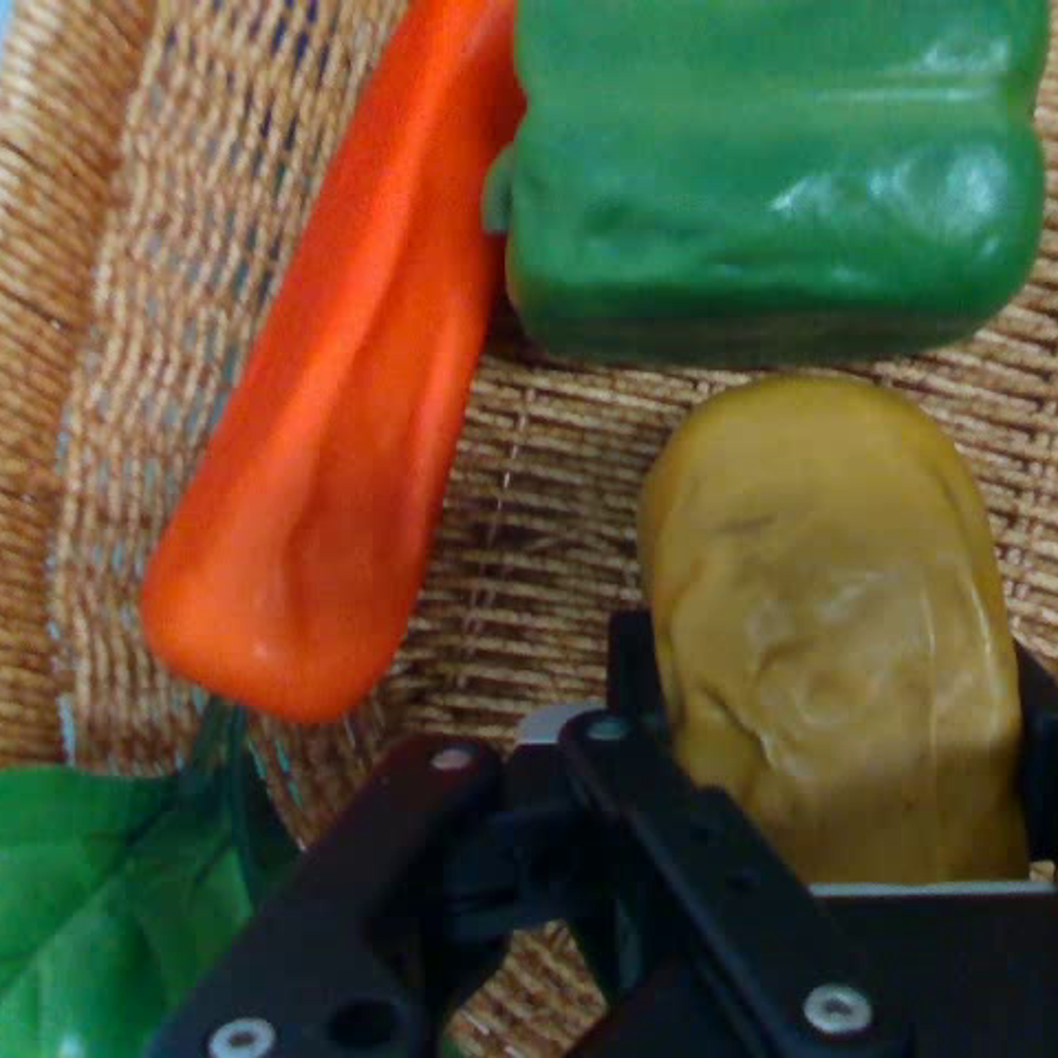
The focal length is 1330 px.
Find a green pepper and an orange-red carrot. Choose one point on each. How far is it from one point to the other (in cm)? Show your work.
Green pepper: pixel (772, 166), depth: about 18.6 cm
Orange-red carrot: pixel (331, 422), depth: about 21.1 cm
Offset across the image: about 7.4 cm
Depth offset = 21.1 - 18.6 = 2.5 cm
Total distance = sqrt(offset across the image^2 + depth offset^2) = sqrt(7.4^2 + 2.5^2) = 7.8 cm
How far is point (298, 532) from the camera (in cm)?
20.7
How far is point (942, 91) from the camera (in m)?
0.185
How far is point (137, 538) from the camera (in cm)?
23.1
